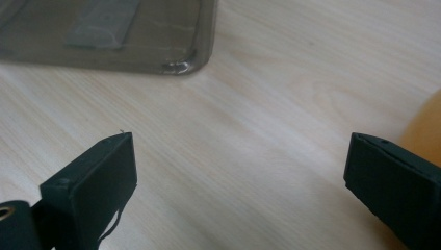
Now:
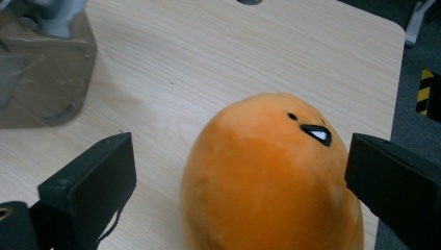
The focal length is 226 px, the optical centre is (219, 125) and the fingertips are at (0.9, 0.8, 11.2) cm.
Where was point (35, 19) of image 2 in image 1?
out of view
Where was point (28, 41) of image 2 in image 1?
out of view
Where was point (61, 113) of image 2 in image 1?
[184, 62]
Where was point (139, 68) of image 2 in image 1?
[268, 23]
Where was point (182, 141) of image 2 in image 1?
[339, 113]
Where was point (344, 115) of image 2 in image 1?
out of view
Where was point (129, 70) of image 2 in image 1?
[256, 24]
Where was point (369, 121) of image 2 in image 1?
out of view
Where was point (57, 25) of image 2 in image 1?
out of view
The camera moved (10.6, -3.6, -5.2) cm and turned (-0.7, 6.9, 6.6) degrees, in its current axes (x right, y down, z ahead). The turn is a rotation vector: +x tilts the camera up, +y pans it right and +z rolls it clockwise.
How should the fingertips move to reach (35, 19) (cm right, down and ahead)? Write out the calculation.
In image 1: out of view, so can't triangulate
Depth by eye ~ 14.0 cm
Right of the camera = (x - centre x) * depth / focal length = (35 - 219) * 14.0 / 226 = -11.4 cm
Down from the camera = (y - centre y) * depth / focal length = (19 - 125) * 14.0 / 226 = -6.6 cm
From the fingertips = (right, down, depth) - fingertips = (-11.4, -6.6, 14.0) - (0.9, 0.8, 11.2) = (-12.3, -7.4, 2.8) cm
Between the fingers? no
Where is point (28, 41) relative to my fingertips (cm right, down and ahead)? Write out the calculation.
In image 1: out of view, so can't triangulate
Depth by eye ~ 14.6 cm
Right of the camera = (x - centre x) * depth / focal length = (28 - 219) * 14.6 / 226 = -12.3 cm
Down from the camera = (y - centre y) * depth / focal length = (41 - 125) * 14.6 / 226 = -5.4 cm
From the fingertips = (right, down, depth) - fingertips = (-12.3, -5.4, 14.6) - (0.9, 0.8, 11.2) = (-13.2, -6.2, 3.4) cm
Between the fingers? no
